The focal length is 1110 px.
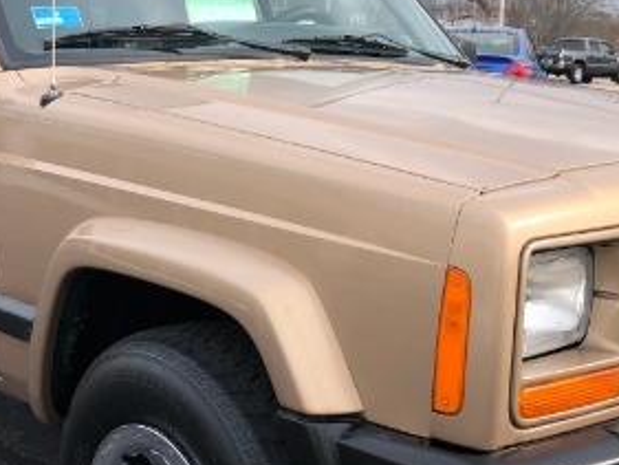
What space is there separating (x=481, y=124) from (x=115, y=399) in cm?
99

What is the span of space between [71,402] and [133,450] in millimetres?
329

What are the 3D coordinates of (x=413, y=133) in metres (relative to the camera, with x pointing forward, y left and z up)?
(2.31, -0.21, 0.20)

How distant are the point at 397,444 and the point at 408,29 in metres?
2.21

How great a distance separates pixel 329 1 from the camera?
12.3ft

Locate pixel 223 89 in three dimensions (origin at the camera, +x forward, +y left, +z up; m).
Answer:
(2.72, 0.21, 0.34)

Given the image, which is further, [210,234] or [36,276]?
[36,276]

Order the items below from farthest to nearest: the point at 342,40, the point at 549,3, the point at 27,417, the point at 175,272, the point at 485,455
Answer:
the point at 549,3
the point at 27,417
the point at 342,40
the point at 175,272
the point at 485,455

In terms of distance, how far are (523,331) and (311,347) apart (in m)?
0.38

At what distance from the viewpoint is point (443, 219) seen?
76.0 inches

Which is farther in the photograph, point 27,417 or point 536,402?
point 27,417

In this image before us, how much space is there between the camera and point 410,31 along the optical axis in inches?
152

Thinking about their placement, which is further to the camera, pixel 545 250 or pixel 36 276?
pixel 36 276

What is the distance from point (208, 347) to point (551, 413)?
72 centimetres

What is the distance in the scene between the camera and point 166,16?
3.21m

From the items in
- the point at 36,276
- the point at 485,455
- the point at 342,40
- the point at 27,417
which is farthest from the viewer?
the point at 27,417

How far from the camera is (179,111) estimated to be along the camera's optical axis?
2.54 meters

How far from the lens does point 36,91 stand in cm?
282

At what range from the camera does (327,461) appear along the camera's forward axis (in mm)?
1972

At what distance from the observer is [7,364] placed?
9.59 ft

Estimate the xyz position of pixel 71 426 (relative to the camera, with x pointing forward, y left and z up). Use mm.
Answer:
(2526, 547, -445)

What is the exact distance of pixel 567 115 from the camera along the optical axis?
269cm

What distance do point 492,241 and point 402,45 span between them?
196 cm
